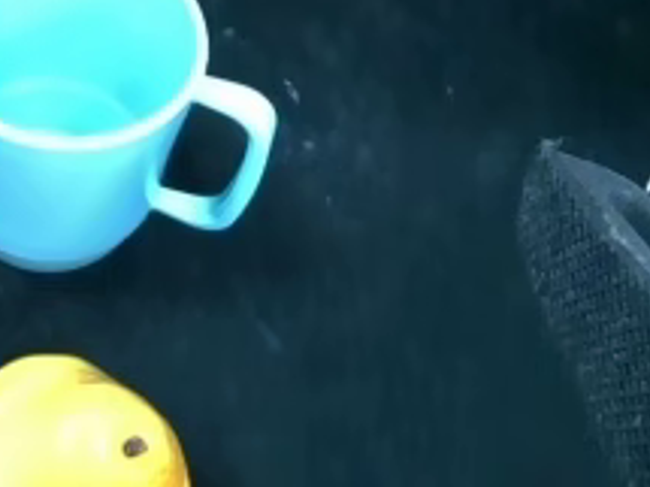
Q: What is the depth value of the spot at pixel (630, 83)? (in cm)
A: The depth is 44.9 cm.
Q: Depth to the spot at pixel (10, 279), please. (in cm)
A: Close to 32.1 cm.
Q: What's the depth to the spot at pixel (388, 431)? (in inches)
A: Approximately 13.4 in.
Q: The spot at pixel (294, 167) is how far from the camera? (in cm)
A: 37.9 cm from the camera.
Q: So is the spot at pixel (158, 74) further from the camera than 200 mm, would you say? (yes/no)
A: Yes.
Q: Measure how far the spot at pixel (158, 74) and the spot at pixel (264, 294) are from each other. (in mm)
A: Best guess: 91 mm.
